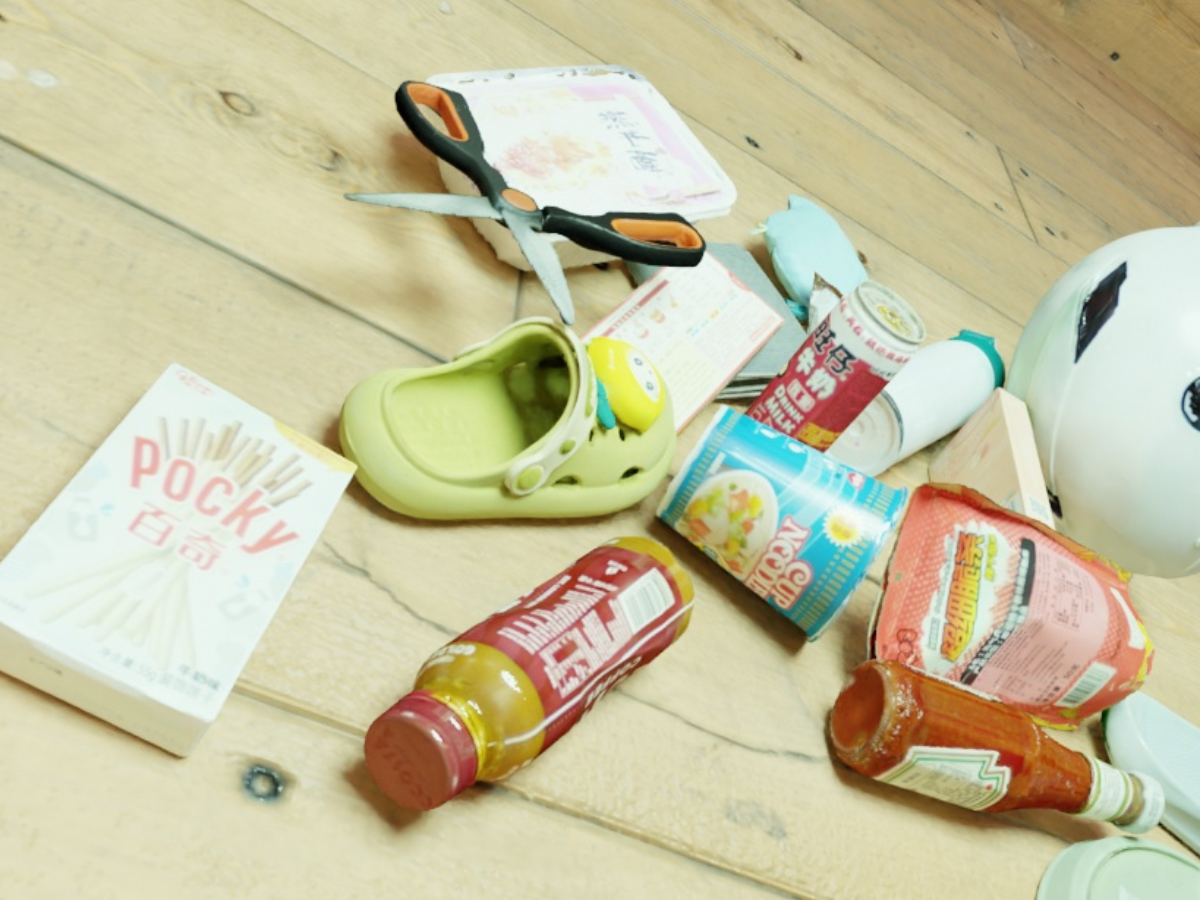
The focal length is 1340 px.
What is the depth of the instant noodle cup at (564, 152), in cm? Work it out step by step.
Opposite edges: (427, 80), (736, 201)
Actual size across the view ≈ 20.6 cm
Apparent size = √((736 - 427)² + (201 - 80)²) = 332 px
Distance = focal length · actual size / apparent size = 1340 · 20.6 / 332 = 83.1 cm
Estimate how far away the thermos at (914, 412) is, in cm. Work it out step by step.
Opposite edges: (857, 469), (991, 337)
Actual size across the view ≈ 13.4 cm
Apparent size = √((991 - 857)² + (469 - 337)²) = 188 px
Distance = focal length · actual size / apparent size = 1340 · 13.4 / 188 = 95.5 cm
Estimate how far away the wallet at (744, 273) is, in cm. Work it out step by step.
Opposite edges: (650, 266), (747, 402)
Actual size across the view ≈ 11.1 cm
Apparent size = √((747 - 650)² + (402 - 266)²) = 167 px
Distance = focal length · actual size / apparent size = 1340 · 11.1 / 167 = 89.1 cm
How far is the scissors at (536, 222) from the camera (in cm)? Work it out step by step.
Opposite edges: (394, 92), (701, 259)
Actual size across the view ≈ 18.3 cm
Apparent size = √((701 - 394)² + (259 - 92)²) = 349 px
Distance = focal length · actual size / apparent size = 1340 · 18.3 / 349 = 70.3 cm
